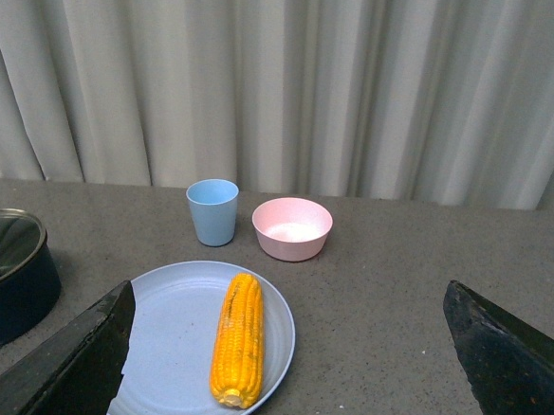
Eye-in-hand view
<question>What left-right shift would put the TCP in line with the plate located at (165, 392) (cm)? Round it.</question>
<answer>9 left</answer>
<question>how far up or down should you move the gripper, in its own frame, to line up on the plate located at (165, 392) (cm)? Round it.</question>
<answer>27 down</answer>
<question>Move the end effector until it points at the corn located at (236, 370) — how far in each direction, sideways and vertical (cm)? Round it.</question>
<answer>2 left, then 23 down</answer>
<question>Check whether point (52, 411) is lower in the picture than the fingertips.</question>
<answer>yes</answer>
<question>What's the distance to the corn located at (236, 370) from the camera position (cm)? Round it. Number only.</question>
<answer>34</answer>
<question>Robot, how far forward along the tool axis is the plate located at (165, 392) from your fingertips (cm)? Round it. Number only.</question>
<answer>15</answer>
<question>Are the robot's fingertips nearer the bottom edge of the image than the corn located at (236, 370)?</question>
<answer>no</answer>
